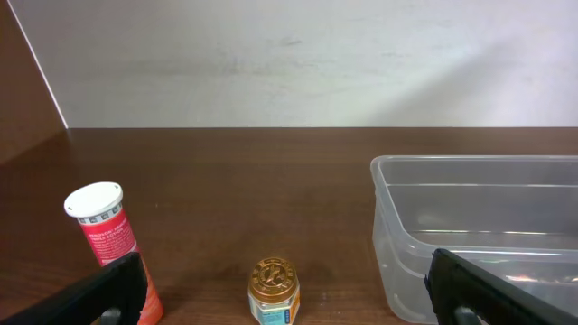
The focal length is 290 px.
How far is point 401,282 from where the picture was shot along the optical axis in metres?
0.220

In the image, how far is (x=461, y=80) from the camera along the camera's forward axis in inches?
22.61

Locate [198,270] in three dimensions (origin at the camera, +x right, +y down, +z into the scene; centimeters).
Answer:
(-9.9, 11.5, 31.4)

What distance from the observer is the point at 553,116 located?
593mm

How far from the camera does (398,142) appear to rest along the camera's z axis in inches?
22.42

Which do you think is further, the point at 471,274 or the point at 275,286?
the point at 275,286

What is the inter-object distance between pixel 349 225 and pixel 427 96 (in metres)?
0.374

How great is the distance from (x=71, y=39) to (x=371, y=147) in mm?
645

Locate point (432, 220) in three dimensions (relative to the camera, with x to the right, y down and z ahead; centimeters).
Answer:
(16.0, 6.5, 33.0)

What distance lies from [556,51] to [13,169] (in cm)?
101.4

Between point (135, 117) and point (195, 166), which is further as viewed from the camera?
point (135, 117)

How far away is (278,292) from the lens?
231 mm

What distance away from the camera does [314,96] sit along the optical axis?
61.4 centimetres

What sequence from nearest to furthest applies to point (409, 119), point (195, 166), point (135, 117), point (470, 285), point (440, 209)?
point (470, 285), point (440, 209), point (195, 166), point (409, 119), point (135, 117)

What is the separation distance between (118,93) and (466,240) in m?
0.705

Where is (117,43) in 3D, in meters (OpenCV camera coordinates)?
(-0.352, -0.244, 0.593)

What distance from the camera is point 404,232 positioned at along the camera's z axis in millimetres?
209

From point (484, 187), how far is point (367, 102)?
0.347 m

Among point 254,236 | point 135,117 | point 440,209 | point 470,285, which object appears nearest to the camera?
point 470,285

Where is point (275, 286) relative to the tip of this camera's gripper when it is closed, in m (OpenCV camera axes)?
(-0.011, 0.065, 0.139)

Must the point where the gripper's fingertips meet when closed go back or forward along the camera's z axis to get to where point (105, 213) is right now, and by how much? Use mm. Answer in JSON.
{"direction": "forward", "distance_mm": 98}

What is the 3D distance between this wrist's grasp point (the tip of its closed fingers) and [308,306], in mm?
206

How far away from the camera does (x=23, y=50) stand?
1.961ft

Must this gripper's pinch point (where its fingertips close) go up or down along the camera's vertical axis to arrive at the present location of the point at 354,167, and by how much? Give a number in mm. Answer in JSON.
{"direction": "up", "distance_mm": 27}

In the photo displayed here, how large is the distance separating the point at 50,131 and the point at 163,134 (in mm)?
265

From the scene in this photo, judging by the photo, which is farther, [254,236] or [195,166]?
[195,166]

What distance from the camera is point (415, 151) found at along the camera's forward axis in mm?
534
